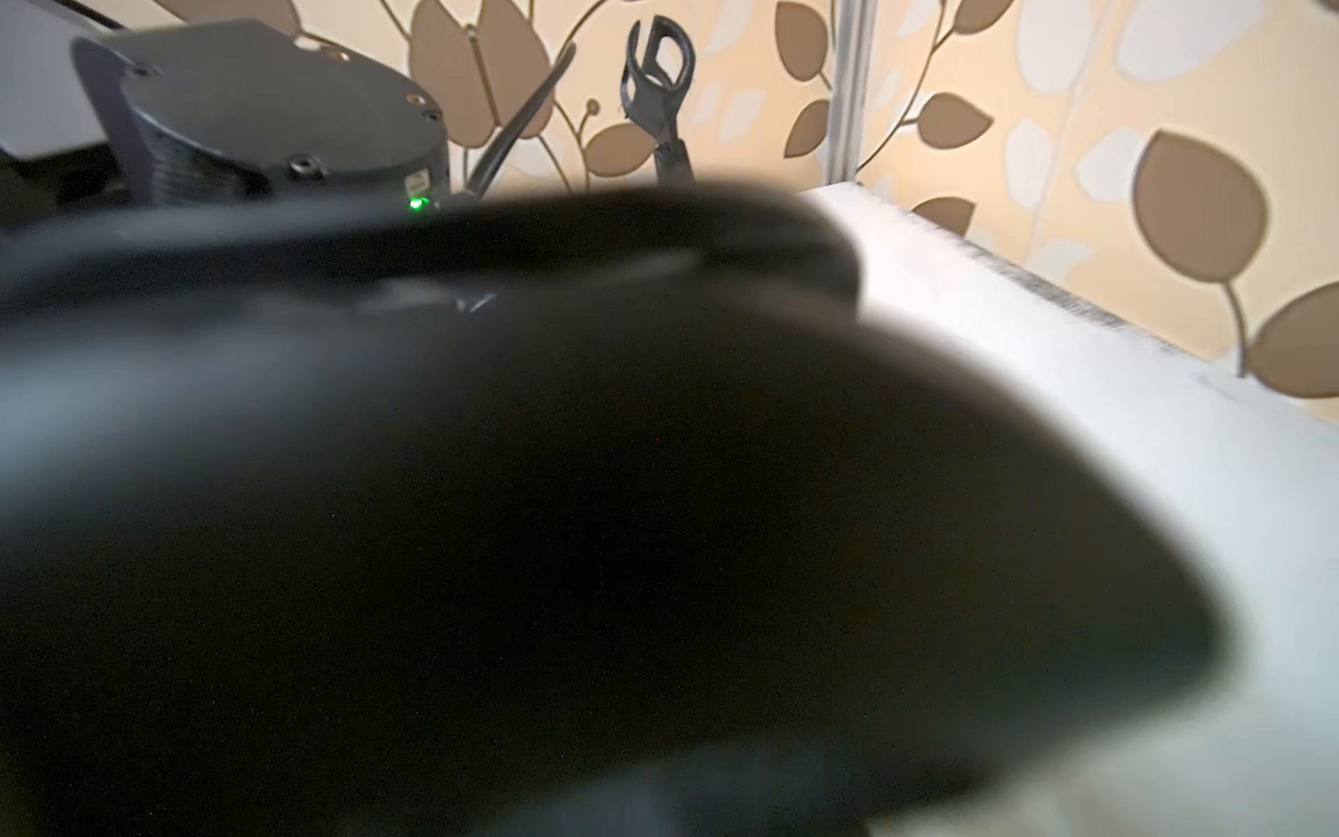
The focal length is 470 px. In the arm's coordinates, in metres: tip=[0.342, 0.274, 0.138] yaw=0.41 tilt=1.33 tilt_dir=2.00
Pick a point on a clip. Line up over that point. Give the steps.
Clip: pixel (658, 81)
Where the gripper would land: (708, 832)
Offset right in the image ≈ -0.012 m
Offset up in the image ≈ 0.277 m
Image right, in the arm's axes = (cos(yaw), sin(yaw)) = (cos(0.41), sin(0.41)) = (0.917, 0.399)
Image up, in the arm's axes = (-sin(yaw), cos(yaw)) = (-0.399, 0.917)
Move = offset right × image right + offset up × image up = -0.012 × (0.917, 0.399) + 0.277 × (-0.399, 0.917) = (-0.122, 0.249) m
Target = tip + move = (0.342, 0.274) + (-0.122, 0.249) = (0.220, 0.523) m
Distance to move = √((-0.122)² + 0.249²) = 0.277 m
Lined up before the move (within 0.02 m)? 0.277 ≥ 0.02, so no
